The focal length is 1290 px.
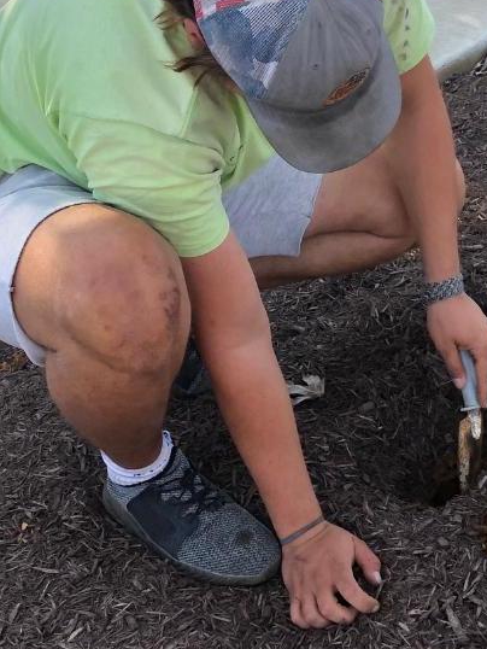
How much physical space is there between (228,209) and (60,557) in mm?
676

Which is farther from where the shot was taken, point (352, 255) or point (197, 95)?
point (352, 255)

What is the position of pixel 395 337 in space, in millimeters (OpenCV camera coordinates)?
(318, 26, 2687)

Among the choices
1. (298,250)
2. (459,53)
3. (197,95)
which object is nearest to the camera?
(197,95)

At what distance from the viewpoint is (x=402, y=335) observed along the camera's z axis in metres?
2.68

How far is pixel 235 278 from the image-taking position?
1.91 m

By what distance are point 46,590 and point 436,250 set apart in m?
0.89

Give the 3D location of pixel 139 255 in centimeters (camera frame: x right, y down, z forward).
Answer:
(-15, -10, 185)

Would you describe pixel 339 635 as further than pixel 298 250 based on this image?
No

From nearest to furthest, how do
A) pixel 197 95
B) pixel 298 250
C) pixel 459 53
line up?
pixel 197 95, pixel 298 250, pixel 459 53

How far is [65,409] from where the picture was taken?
6.73ft

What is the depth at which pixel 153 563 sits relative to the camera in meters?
2.26

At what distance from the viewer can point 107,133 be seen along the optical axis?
1801mm

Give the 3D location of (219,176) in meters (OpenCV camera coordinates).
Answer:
(-0.04, -0.24, 2.05)

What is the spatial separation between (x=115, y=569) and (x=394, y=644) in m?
0.51

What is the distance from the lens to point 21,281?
6.48 feet

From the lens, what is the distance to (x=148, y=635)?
6.99ft

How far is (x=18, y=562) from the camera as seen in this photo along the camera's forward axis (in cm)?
230

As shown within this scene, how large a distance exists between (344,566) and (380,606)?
0.10 m

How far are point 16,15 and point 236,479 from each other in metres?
0.94

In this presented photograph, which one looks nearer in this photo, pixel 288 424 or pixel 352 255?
pixel 288 424

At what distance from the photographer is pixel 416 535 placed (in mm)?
2200

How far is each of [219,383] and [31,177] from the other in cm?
46
